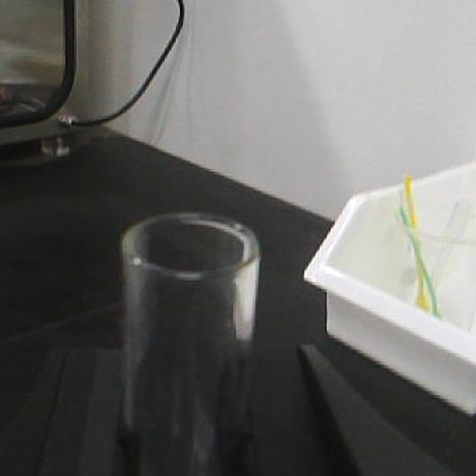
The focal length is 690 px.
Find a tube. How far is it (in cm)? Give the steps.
Location: (190, 275)
Opposite edges: (123, 390), (244, 391)
Span in pixels = sqrt((244 - 123)^2 + (391 - 390)^2) = 121 px
Physical span ≈ 1.7 cm
Distance = focal length * physical span / span in pixels = 690 * 1.7 / 121 = 9.7 cm
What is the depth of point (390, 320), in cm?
50.0
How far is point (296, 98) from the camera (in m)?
0.844
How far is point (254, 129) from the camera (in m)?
0.907
